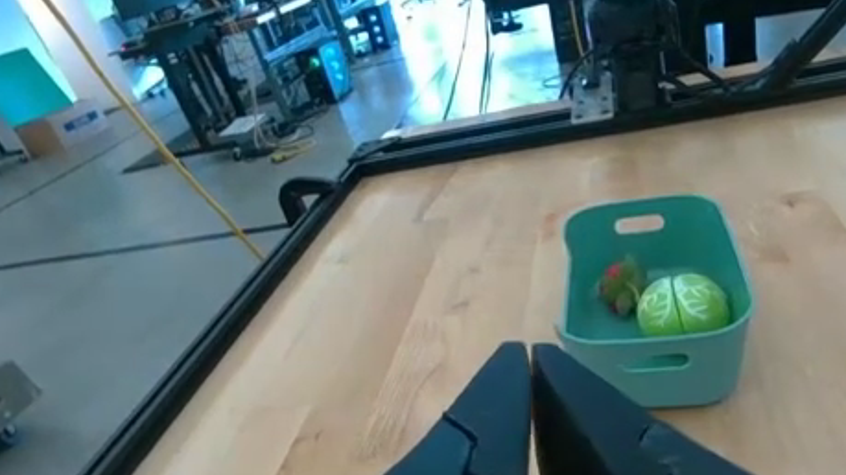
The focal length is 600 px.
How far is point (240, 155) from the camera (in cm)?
417.1
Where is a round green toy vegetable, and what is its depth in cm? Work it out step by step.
Pixel: (682, 308)
Edge pixels: (638, 309), (726, 299)
Span in pixels = √((726 − 638)² + (309 − 299)²) = 89 px
Physical span ≈ 5.0 cm
Depth = focal length × physical span / span in pixels = 600 × 5.0 / 89 = 33.7 cm
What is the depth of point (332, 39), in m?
4.69
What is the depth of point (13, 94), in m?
5.29
